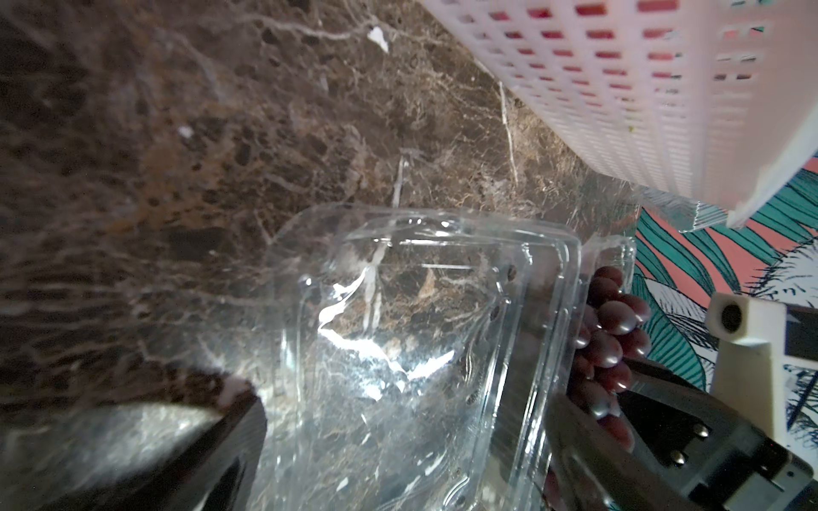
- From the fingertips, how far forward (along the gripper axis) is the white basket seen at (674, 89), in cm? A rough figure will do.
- 4 centimeters
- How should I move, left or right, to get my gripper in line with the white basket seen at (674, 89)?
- Right
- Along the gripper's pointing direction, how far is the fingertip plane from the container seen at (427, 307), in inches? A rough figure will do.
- 2 inches
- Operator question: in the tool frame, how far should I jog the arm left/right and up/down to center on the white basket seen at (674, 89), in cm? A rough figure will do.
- Right: 9 centimeters, up: 9 centimeters
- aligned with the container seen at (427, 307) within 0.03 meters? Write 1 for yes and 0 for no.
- 1
